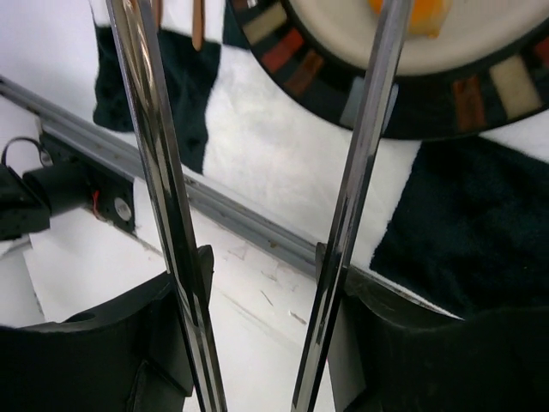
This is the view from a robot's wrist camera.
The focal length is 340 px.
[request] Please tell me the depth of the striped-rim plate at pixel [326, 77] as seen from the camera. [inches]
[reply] 7.6
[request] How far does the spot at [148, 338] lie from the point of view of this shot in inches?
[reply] 2.8
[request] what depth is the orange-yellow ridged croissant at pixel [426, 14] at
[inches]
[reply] 5.7
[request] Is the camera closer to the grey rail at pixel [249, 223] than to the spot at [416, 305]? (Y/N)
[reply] N
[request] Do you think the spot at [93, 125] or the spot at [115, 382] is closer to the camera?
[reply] spot at [115, 382]
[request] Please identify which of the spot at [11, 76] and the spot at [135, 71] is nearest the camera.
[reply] spot at [135, 71]
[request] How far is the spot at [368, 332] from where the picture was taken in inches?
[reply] 2.5
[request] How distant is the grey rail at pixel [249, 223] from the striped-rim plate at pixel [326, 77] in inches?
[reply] 6.1
